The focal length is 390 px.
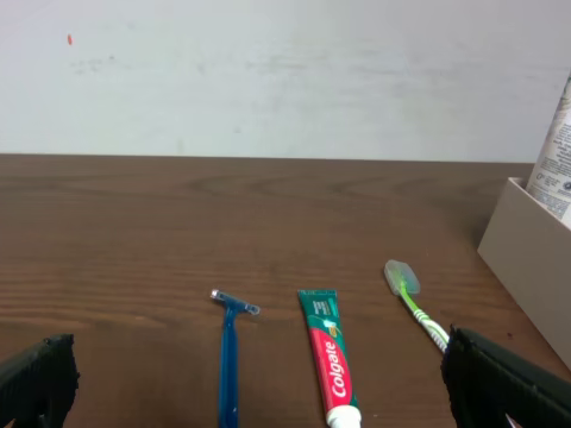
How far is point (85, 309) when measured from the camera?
317mm

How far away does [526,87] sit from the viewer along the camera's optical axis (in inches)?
24.47

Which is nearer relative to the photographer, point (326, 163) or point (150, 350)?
point (150, 350)

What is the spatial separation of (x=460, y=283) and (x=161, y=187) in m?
0.378

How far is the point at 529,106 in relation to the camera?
2.100 feet

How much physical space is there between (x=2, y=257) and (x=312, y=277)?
12.22 inches

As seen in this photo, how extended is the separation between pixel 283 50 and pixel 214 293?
0.365 metres

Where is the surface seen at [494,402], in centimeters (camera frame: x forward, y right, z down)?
(8.1, 4.2, 3.8)

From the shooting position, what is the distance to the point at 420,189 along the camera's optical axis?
0.575 metres

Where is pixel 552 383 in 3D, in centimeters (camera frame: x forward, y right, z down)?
(7.0, 4.5, 2.9)

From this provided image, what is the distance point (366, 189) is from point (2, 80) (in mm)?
539

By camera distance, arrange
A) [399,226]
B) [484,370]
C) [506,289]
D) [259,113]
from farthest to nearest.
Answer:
[259,113] → [399,226] → [506,289] → [484,370]

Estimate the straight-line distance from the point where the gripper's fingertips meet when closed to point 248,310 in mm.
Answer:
246

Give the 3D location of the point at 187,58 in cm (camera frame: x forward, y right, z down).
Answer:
(53.0, -13.8, -21.7)

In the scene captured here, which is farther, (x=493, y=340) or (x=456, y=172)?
(x=456, y=172)

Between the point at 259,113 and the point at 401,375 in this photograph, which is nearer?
the point at 401,375

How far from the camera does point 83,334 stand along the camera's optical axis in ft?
0.963

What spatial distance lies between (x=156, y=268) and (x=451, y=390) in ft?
1.061

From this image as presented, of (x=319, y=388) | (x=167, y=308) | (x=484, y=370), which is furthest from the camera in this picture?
(x=167, y=308)

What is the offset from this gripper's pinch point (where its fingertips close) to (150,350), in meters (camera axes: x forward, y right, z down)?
(0.194, -0.095, 0.071)

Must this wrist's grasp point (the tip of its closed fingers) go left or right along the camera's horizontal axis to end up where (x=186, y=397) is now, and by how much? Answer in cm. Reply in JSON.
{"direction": "left", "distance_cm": 5.9}

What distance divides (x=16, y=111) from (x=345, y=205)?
496 mm

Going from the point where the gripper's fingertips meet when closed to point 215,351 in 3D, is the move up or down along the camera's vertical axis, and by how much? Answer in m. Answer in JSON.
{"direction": "down", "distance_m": 0.073}

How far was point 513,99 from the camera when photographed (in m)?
0.630

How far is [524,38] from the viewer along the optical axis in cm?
58.0

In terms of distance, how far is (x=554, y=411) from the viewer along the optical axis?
0.213ft

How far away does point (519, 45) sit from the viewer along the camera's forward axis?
58.4 cm
